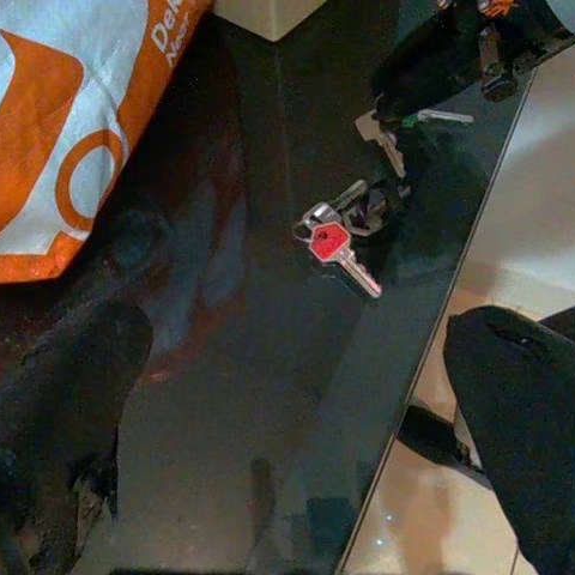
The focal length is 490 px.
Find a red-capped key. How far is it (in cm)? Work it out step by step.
Pixel: (330, 242)
Endpoints: (314, 227), (380, 293)
Size in the image = sqrt((380 - 314)^2 + (293 - 227)^2) = 93 px
Real size ≈ 5.3 cm
Distance from the camera = focal length * real size / size in the image = 490 * 5.3 / 93 = 27.9 cm
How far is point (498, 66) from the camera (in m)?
0.218
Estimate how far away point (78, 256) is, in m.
0.302
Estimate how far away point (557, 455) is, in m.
0.070
